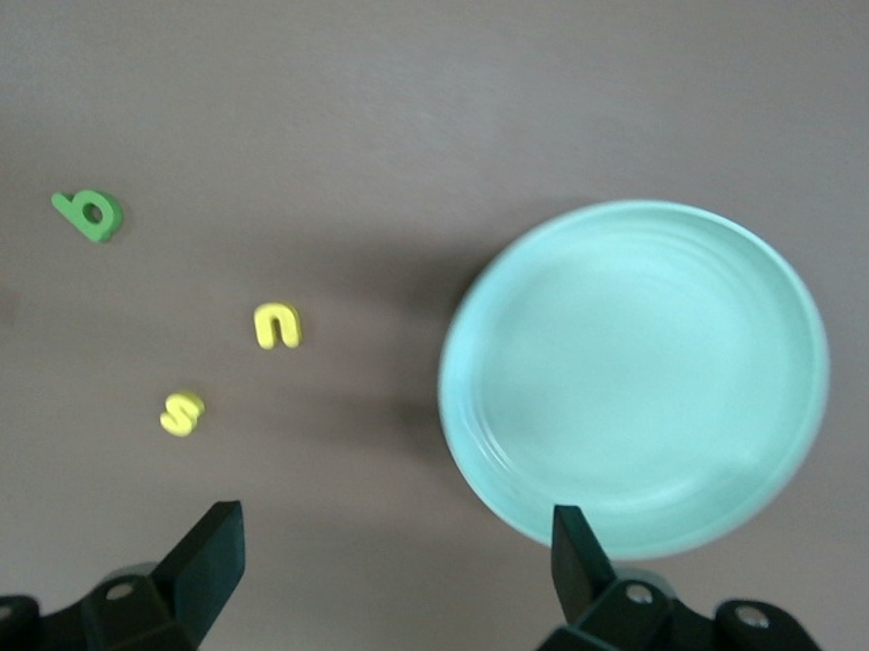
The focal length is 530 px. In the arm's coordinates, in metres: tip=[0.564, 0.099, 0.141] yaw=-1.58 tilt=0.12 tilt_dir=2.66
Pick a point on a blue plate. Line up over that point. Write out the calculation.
Blue plate: at (634, 366)
Going straight down, the gripper lands at: (429, 376)
Offset right in the image ≈ 0.116 m
Offset up in the image ≈ 0.006 m
Image right, in the arm's axes = (cos(yaw), sin(yaw)) = (cos(-1.58), sin(-1.58)) = (-0.009, -1.000)
Image up, in the arm's axes = (-sin(yaw), cos(yaw)) = (1.000, -0.009)
Move = offset right · image right + offset up · image up = 0.116 · (-0.009, -1.000) + 0.006 · (1.000, -0.009) = (0.005, -0.116) m
Goal = tip + move = (0.564, 0.099) + (0.005, -0.116) = (0.569, -0.017) m
Length of the move = √(0.005² + (-0.116)²) = 0.116 m
Already lined up (within 0.02 m)? 0.116 ≥ 0.02, so no
